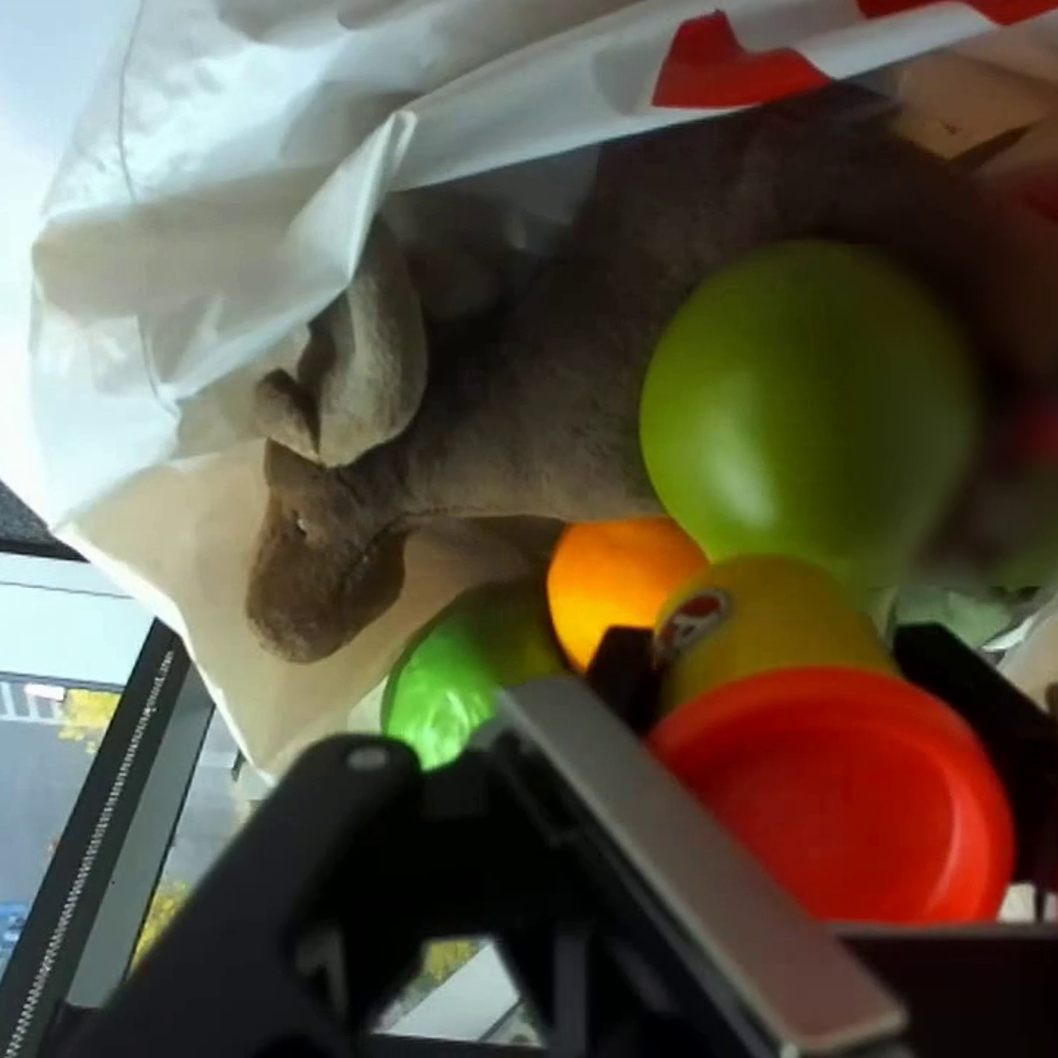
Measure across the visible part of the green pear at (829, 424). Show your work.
Actual span ≈ 6.3 cm
Edges: (658, 342), (955, 486)
Span in the image = sqrt((955 - 658)^2 + (486 - 342)^2) = 330 px
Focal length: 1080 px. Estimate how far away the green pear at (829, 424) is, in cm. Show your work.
Depth = focal length * actual span / span in the image = 1080 * 6.3 / 330 = 20.6 cm
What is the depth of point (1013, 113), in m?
0.234
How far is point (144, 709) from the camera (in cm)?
122.4
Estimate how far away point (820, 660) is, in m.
0.128
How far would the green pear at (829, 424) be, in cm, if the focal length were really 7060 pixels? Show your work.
Depth = focal length * actual span / span in the image = 7060 * 6.3 / 330 = 134.8 cm
